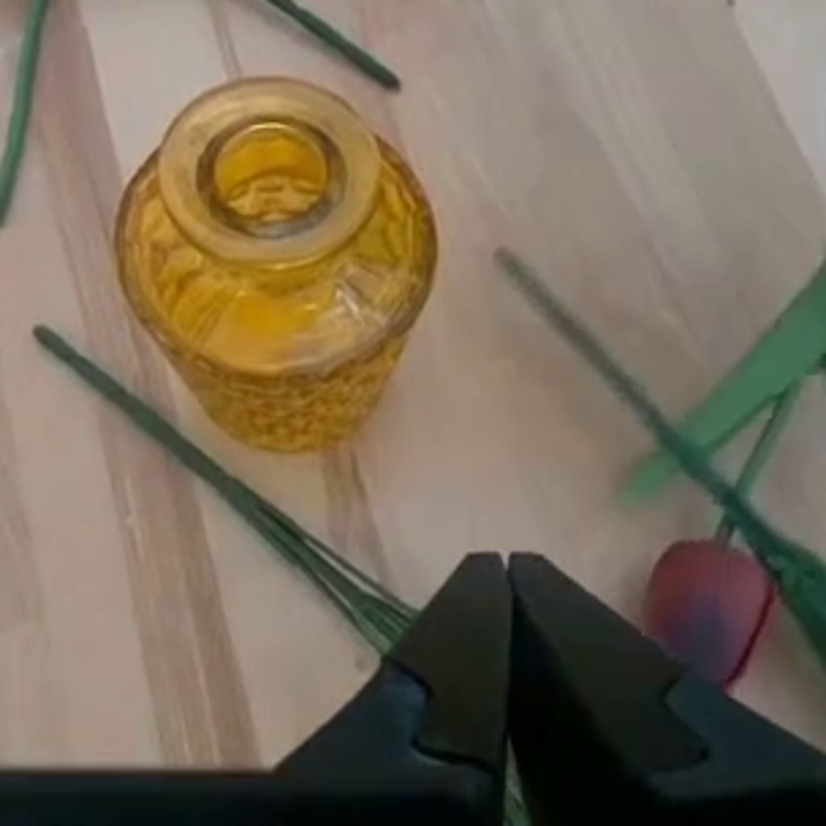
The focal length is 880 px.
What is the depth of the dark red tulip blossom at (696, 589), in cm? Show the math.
Physical size ≈ 3.4 cm
Edge pixels: (655, 562), (764, 634)
Size in pixels = √((764 − 655)² + (634 − 562)²) = 131 px
Depth = focal length × physical size / size in pixels = 880 × 3.4 / 131 = 22.8 cm
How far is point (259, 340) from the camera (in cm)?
18.7
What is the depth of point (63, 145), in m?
0.285
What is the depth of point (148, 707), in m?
0.234
